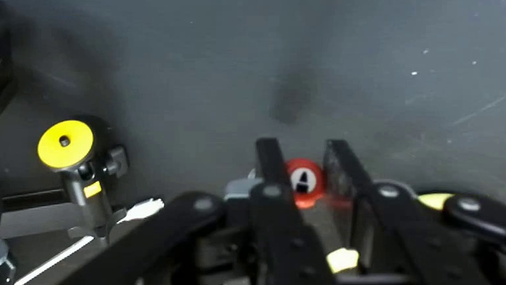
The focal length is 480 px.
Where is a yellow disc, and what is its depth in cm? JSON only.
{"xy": [66, 142], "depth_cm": 29.1}
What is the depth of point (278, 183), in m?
0.13
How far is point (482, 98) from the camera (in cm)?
25.3
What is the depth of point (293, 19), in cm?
25.4
